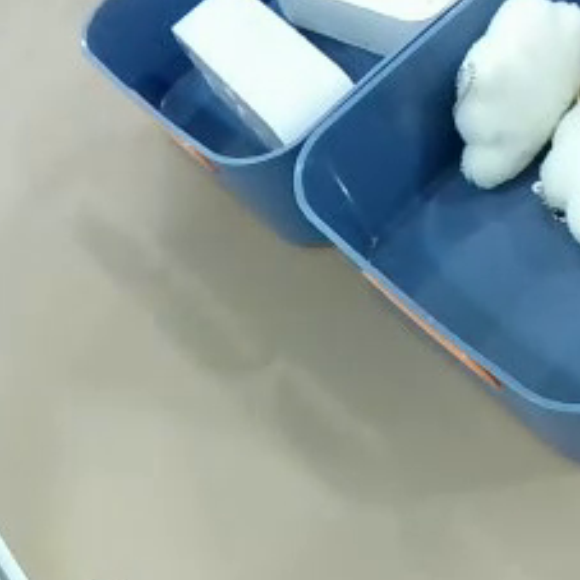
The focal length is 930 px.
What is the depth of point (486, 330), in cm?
45.0
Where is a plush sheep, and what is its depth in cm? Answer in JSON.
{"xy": [519, 80], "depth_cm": 42.6}
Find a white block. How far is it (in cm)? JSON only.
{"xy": [259, 62], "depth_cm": 46.9}
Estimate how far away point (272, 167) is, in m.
0.433
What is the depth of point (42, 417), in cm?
52.4
